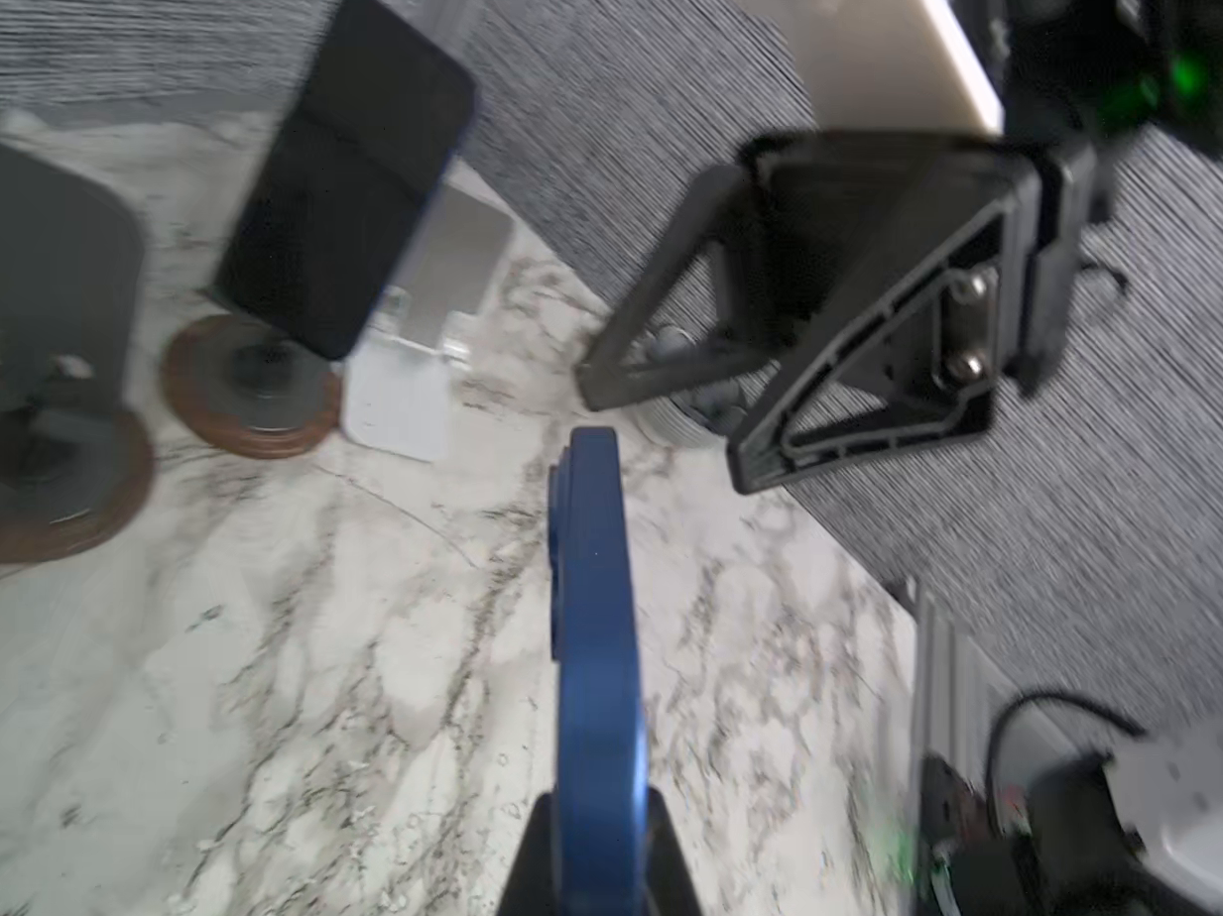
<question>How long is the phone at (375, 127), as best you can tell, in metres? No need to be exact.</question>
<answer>0.14 m.</answer>
